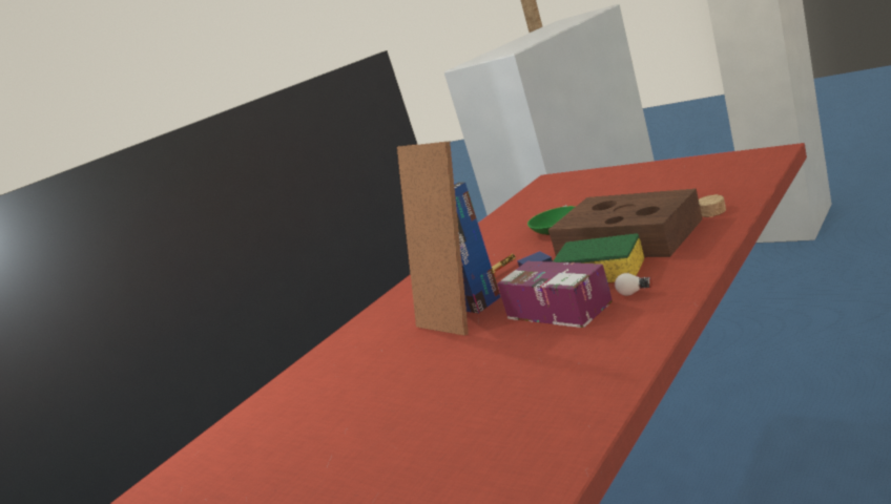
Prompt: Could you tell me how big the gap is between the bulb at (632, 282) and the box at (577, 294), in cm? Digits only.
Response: 1.1

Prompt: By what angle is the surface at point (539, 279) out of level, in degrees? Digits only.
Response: 0

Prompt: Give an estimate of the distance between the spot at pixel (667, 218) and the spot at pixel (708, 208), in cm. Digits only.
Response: 12.2

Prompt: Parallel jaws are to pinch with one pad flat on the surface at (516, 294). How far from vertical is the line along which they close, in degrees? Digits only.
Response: 90

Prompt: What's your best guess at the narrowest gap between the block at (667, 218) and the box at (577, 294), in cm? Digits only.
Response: 11.6

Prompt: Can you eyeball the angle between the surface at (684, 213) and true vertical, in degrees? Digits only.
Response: 0

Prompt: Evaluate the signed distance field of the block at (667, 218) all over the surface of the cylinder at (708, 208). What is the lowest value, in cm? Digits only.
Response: 0.7

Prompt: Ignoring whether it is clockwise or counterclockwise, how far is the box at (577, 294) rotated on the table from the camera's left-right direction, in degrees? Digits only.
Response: 44

